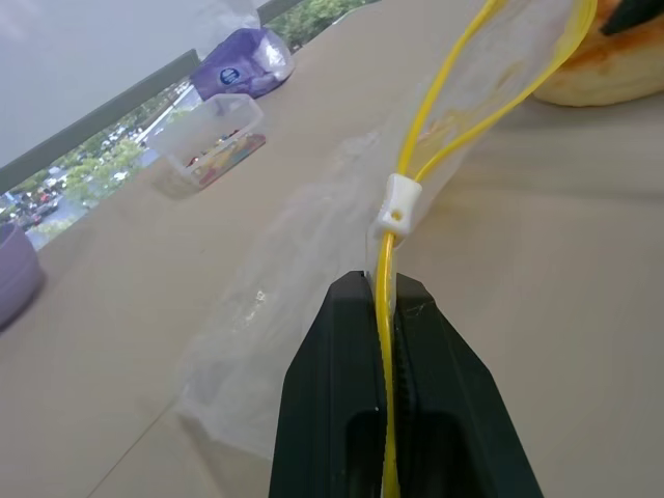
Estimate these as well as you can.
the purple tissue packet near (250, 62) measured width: 6.9 centimetres
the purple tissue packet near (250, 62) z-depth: 43.2 centimetres
